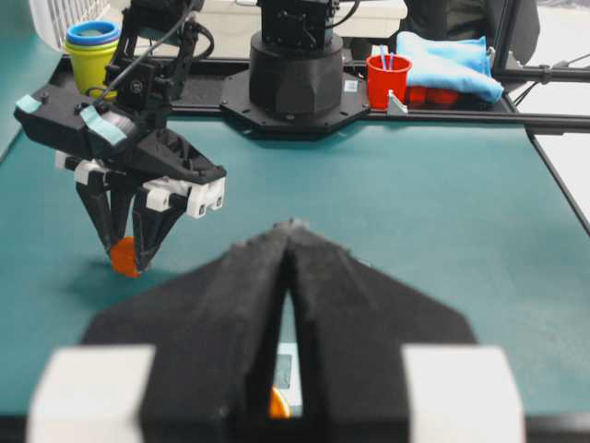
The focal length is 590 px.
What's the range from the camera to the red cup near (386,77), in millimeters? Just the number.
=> 805
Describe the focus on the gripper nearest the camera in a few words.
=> blurry, out of focus
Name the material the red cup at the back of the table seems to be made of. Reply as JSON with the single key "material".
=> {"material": "plastic"}
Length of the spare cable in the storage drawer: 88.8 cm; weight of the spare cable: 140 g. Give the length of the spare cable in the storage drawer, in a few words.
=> 88.8 cm
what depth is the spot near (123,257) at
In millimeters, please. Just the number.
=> 532
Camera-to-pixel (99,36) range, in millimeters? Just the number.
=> 786
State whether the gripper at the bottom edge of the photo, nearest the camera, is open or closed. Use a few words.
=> it looks closed
